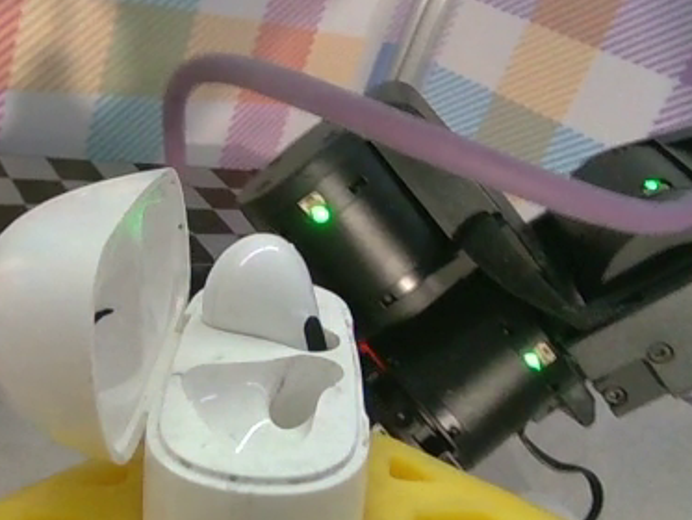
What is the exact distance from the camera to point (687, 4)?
2.472 ft

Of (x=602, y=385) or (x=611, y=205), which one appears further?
(x=602, y=385)

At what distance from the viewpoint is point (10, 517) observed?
66 mm

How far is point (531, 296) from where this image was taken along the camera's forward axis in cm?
22.9

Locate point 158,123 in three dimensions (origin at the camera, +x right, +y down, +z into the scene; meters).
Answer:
(-0.185, -0.135, 0.699)

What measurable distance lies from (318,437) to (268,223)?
16.9 cm

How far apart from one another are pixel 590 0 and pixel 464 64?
6.26 inches

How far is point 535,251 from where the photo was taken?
24.8cm

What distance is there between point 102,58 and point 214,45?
12.6cm

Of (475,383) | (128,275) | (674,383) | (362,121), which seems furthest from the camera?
(475,383)

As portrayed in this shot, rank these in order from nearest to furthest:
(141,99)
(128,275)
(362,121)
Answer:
(128,275) → (362,121) → (141,99)

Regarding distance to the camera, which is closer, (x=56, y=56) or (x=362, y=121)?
(x=362, y=121)

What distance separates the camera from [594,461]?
57.2 cm

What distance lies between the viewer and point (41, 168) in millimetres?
543

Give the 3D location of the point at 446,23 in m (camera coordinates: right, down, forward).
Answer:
(0.123, -0.294, 0.910)

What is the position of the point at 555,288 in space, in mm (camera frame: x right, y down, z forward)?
(62, 8, 231)

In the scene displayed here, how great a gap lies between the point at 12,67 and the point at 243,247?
55.6cm

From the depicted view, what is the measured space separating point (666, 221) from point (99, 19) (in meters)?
0.530

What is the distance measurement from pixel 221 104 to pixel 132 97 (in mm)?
116

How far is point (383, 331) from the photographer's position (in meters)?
0.255

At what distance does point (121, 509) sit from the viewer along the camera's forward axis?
6.9 centimetres

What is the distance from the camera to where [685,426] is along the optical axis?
680 millimetres
